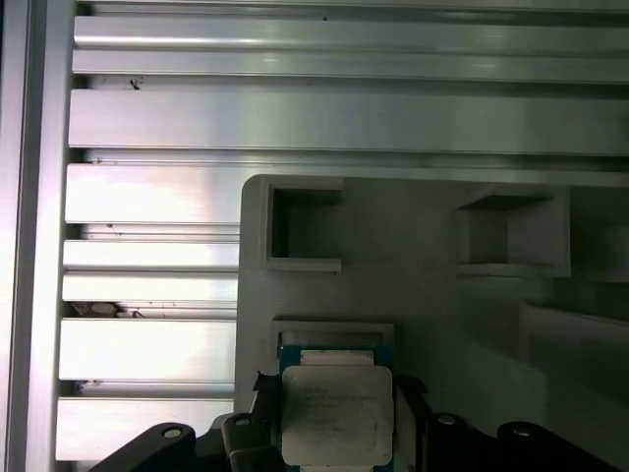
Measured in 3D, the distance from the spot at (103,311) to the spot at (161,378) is 46 mm.
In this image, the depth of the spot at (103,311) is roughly 201 mm.
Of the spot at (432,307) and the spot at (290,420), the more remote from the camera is the spot at (432,307).
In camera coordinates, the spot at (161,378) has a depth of 197 mm.
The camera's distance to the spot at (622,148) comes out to 205 mm.
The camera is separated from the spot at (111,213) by 201 mm.
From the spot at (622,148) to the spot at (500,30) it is 91 mm.
